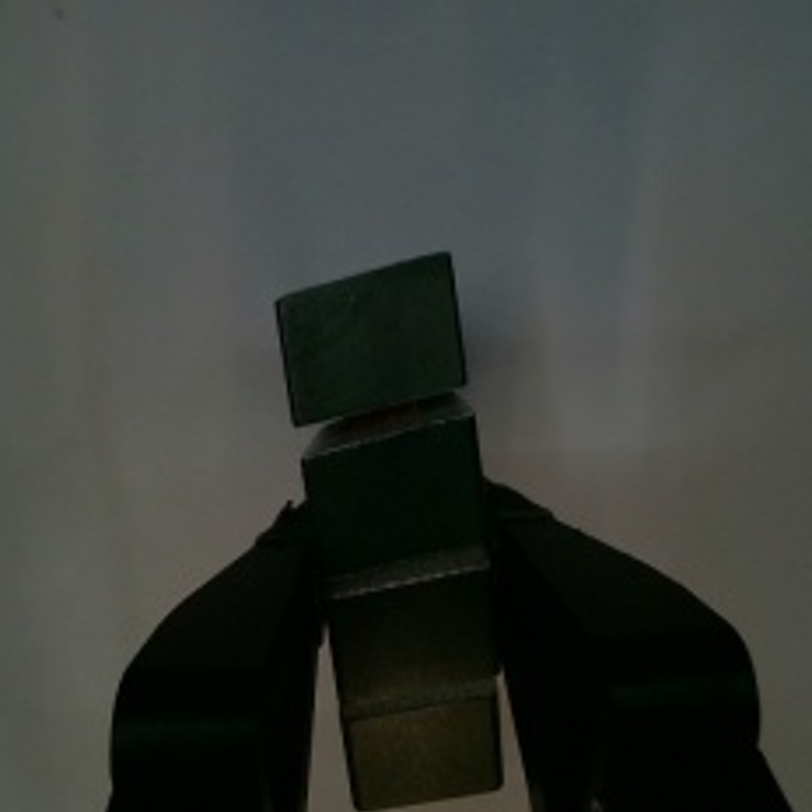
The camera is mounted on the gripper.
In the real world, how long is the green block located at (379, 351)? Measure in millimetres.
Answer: 30
